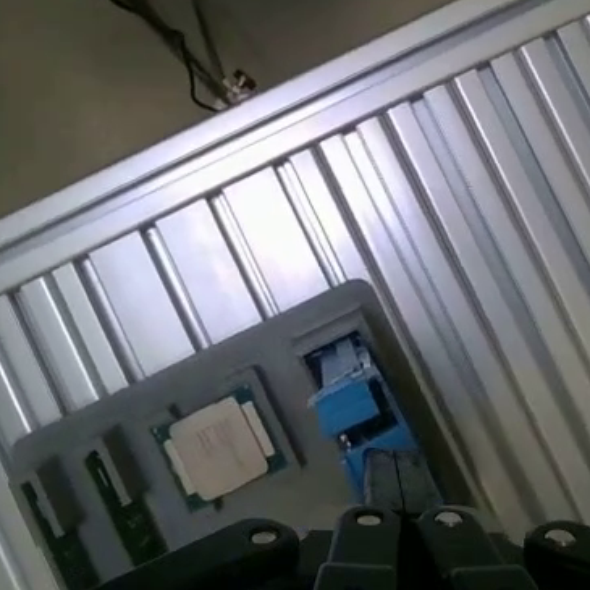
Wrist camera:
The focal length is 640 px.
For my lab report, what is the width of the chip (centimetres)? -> 4.9
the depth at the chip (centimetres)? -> 30.9
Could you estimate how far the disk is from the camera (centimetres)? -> 17.4
